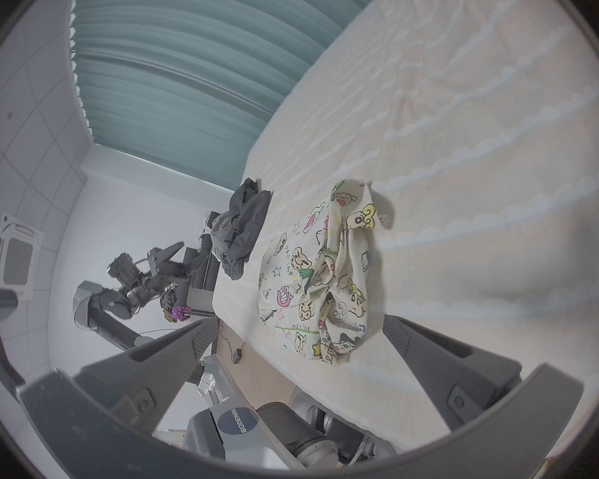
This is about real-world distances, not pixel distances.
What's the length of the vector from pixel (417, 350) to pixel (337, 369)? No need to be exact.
about 0.2 m
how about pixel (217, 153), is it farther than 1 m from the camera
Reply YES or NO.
YES
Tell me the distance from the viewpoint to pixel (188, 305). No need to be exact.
about 2.2 m
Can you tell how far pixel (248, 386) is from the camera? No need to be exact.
about 1.3 m
